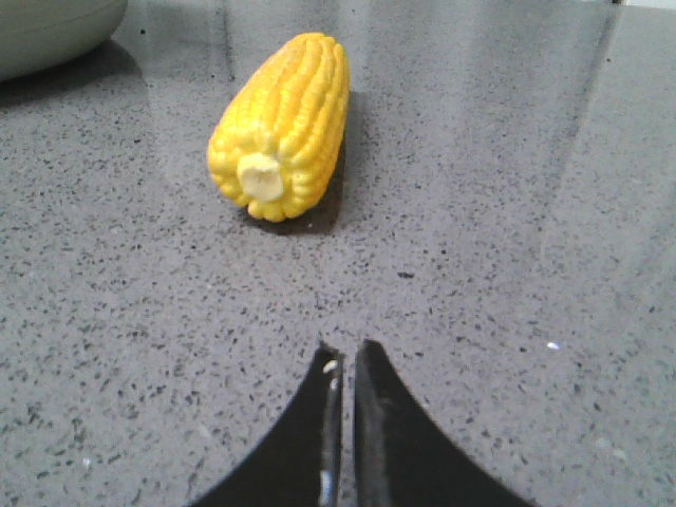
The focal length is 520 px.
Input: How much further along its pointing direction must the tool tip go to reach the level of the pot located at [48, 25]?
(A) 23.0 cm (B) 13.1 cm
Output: (A) 23.0 cm
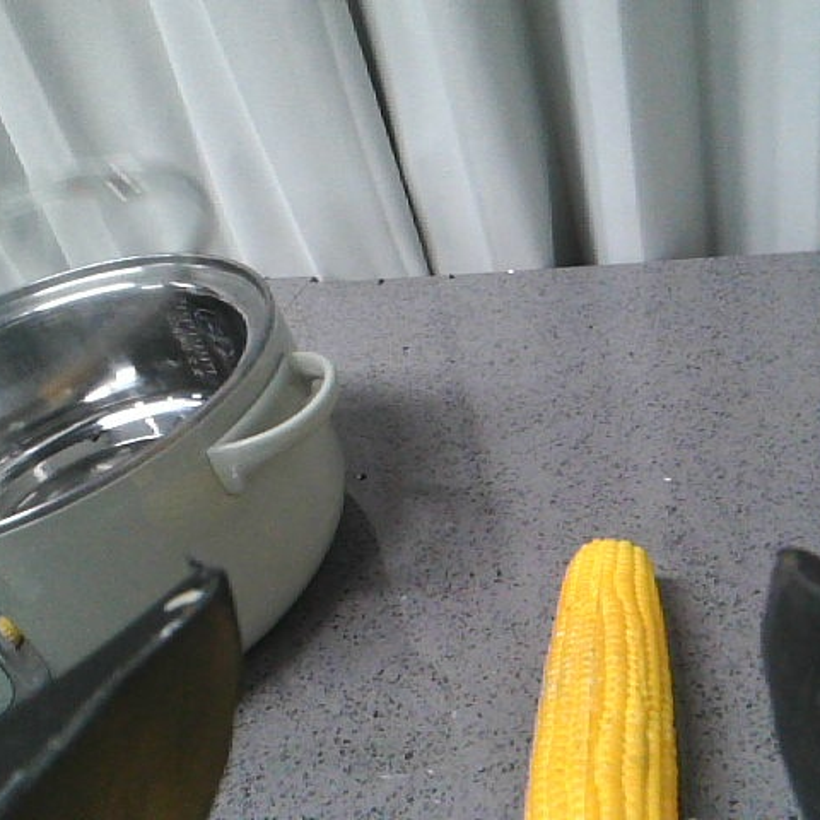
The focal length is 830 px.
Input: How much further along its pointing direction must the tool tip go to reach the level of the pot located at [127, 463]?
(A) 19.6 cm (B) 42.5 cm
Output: (A) 19.6 cm
